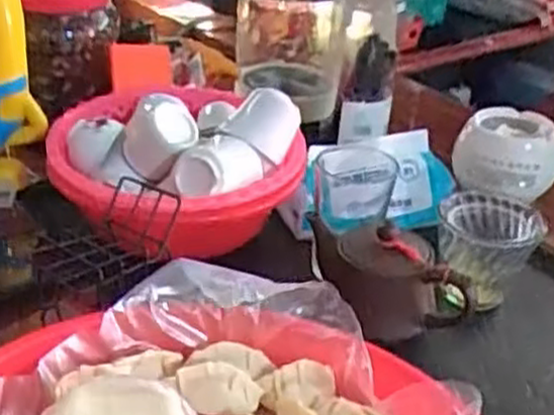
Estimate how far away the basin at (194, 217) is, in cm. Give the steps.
Edges: (46, 172), (303, 172)
Physical span ≈ 22.8 cm
Span in pixels = 303 - 46 = 257 px
Focal length ≈ 800 px
Depth = focal length · physical span / span in pixels = 800 · 22.8 / 257 = 71.0 cm
